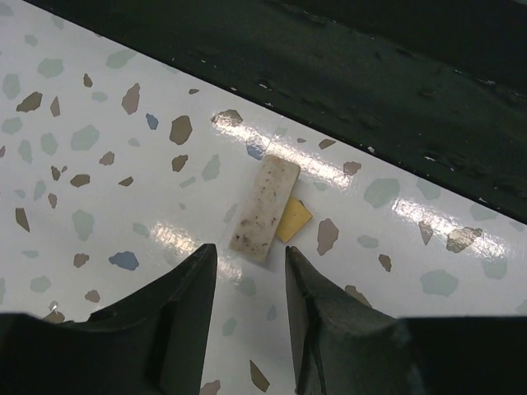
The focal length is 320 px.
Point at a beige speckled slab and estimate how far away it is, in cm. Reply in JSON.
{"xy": [251, 240], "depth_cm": 16.5}
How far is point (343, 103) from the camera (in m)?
0.189
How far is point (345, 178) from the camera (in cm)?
18.7
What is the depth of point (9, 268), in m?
0.207
